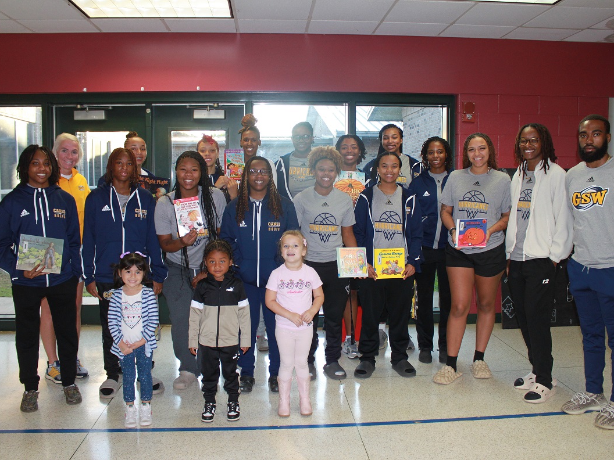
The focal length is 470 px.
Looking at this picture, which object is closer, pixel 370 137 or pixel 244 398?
pixel 244 398

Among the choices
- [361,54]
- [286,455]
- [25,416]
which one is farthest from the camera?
[361,54]

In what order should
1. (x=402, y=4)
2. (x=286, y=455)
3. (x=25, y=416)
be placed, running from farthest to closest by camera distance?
(x=402, y=4)
(x=25, y=416)
(x=286, y=455)

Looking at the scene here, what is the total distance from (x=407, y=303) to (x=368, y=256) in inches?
18.5

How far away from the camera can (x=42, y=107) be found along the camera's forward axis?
16.3 ft

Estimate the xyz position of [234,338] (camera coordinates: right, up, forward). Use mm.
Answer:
(-452, -676, 2887)

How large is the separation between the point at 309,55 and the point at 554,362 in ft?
12.3

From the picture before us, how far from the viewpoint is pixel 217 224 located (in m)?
3.38

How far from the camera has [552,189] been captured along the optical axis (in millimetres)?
3086

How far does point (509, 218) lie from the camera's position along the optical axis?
3.26m

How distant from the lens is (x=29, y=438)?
2731 millimetres

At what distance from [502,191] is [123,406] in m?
3.03

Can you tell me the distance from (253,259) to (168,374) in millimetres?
1353

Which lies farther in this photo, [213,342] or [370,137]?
[370,137]

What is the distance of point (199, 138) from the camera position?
16.9ft

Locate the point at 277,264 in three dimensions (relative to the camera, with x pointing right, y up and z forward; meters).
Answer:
(-0.20, -0.24, 3.18)

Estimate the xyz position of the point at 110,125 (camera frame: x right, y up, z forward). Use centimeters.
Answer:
(-213, 114, 507)

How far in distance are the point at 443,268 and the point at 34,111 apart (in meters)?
4.69

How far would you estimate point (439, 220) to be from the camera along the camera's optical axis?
383 centimetres

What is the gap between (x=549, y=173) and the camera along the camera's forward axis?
3.11m

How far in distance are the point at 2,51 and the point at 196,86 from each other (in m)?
2.01

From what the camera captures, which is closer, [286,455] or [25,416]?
[286,455]

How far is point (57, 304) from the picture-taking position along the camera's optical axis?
312 cm
